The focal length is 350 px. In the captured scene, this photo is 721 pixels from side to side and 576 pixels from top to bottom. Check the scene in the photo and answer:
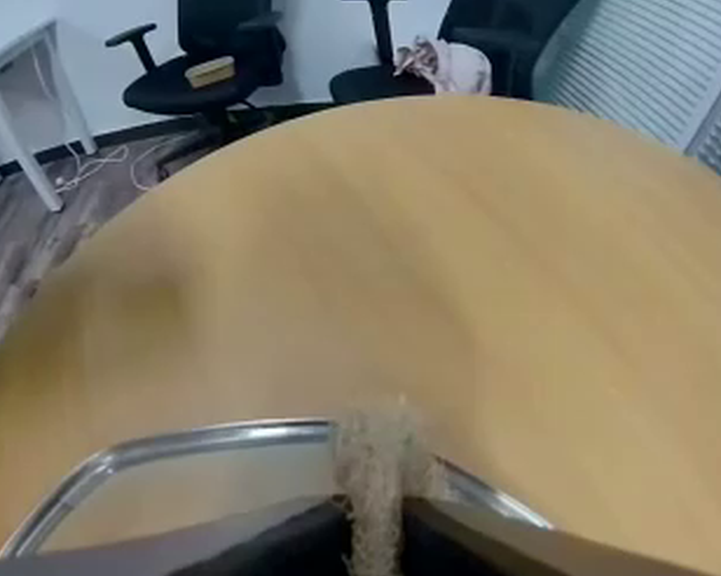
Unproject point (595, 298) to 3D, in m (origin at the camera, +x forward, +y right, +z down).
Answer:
(0.204, 0.154, 0.004)

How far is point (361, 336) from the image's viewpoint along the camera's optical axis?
0.595 ft

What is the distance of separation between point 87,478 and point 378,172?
0.269 metres

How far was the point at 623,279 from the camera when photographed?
0.217 metres

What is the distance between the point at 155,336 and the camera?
177 millimetres

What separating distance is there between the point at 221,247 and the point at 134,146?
6.658 ft

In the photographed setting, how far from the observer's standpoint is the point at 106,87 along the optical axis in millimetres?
1533

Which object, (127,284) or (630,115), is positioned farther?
(630,115)

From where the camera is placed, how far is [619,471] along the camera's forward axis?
13.6 cm

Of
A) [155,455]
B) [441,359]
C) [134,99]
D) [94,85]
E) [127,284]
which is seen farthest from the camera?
[94,85]

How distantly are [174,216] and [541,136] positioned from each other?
357 millimetres

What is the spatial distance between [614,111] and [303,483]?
1.120 m

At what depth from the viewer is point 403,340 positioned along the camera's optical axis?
180mm

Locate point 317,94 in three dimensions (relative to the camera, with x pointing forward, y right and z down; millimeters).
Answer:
(1745, -231, -1010)

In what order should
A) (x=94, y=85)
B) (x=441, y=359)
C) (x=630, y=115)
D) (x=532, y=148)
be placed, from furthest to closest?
1. (x=94, y=85)
2. (x=630, y=115)
3. (x=532, y=148)
4. (x=441, y=359)

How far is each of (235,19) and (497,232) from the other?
156.8 cm

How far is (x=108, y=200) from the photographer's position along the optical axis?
1.444m

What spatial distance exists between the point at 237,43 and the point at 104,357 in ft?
5.204

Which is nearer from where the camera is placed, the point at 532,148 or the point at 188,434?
the point at 188,434

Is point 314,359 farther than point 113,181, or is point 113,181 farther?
point 113,181

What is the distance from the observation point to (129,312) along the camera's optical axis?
0.186 m

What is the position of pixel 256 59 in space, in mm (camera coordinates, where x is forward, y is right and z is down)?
(1227, -402, -877)

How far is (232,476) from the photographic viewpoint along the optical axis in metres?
0.133
